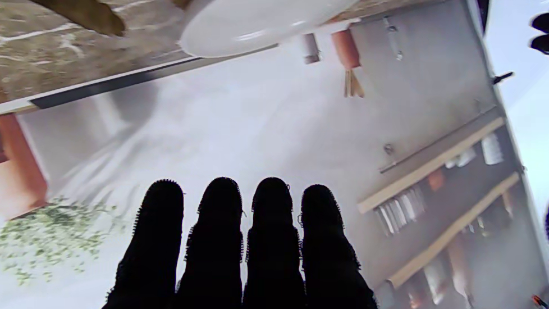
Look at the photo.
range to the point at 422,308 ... 853 millimetres
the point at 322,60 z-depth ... 793 millimetres
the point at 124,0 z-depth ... 275 millimetres
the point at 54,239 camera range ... 499 millimetres
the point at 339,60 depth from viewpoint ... 817 millimetres
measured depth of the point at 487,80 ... 1108 millimetres
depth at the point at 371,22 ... 881 millimetres
